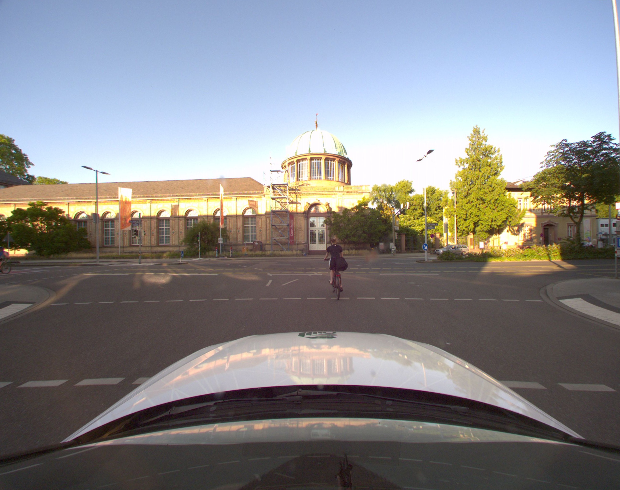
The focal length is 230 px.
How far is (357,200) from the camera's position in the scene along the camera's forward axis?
33985mm

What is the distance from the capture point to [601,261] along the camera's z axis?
16.7m

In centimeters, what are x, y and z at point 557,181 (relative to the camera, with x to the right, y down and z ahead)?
(2137, -537, 2037)

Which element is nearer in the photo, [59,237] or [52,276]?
[52,276]

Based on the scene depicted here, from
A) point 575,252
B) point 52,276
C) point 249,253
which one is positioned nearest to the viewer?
point 52,276

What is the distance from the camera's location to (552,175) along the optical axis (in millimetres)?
19405

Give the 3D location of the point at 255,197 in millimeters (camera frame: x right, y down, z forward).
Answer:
(-9475, -7364, 37346)

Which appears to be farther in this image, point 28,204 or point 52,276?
point 28,204

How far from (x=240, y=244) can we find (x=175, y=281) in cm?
2698

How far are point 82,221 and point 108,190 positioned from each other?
23.3 feet

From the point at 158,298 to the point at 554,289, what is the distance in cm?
1277

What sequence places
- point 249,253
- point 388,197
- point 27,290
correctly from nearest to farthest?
point 27,290 < point 249,253 < point 388,197

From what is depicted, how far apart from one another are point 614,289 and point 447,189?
223ft

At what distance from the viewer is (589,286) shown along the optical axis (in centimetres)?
776

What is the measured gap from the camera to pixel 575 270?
42.1 ft

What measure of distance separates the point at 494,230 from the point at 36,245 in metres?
70.5

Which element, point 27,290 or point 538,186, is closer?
point 27,290

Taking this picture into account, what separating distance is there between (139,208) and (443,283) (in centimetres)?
4603

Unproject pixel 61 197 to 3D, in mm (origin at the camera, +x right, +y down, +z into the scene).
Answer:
(-44239, -7893, 40624)

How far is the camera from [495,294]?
7334 mm

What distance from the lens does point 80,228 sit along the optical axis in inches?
1390

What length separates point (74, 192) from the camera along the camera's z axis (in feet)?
142

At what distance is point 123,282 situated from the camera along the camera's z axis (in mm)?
10918
